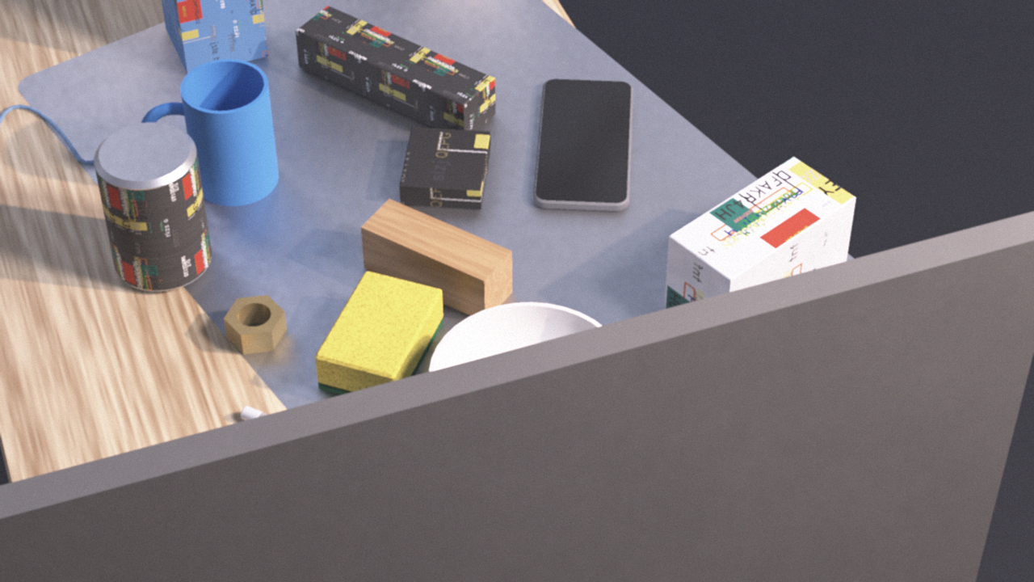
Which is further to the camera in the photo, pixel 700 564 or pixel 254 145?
pixel 254 145

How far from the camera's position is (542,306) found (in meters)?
1.421

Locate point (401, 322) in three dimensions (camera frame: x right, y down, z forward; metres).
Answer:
(-0.082, 0.022, 1.432)

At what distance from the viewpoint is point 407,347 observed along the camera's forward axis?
1.414 m

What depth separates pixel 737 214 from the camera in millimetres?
1452

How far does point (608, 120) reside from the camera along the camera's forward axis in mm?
1634

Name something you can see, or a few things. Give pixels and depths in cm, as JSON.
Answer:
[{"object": "box", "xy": [761, 235], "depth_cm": 143.5}]

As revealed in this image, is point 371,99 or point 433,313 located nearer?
point 433,313

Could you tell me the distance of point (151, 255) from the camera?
1.473 m

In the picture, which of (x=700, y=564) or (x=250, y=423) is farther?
(x=700, y=564)

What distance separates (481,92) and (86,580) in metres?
0.736

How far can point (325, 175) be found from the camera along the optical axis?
1.599 meters

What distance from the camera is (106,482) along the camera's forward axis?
93.7 centimetres

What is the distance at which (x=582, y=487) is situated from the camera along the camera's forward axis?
105.9 cm

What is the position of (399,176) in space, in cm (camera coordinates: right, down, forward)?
(-9.4, -9.1, 159.8)

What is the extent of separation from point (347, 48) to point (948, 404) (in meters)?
0.703

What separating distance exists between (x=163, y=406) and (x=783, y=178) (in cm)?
48.1

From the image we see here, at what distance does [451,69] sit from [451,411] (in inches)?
27.34
